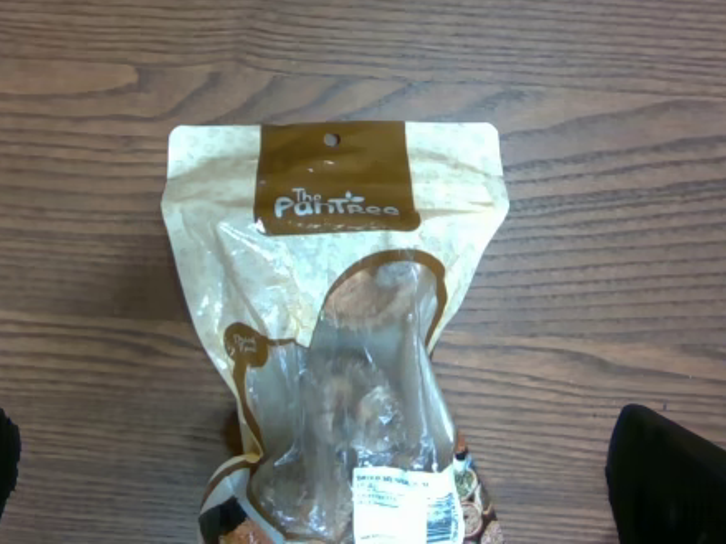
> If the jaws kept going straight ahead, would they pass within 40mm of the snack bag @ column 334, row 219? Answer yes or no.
yes
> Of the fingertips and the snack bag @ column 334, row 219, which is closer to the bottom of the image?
the fingertips
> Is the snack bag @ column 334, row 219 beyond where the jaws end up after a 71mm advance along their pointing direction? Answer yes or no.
yes
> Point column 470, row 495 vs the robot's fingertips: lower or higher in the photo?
lower
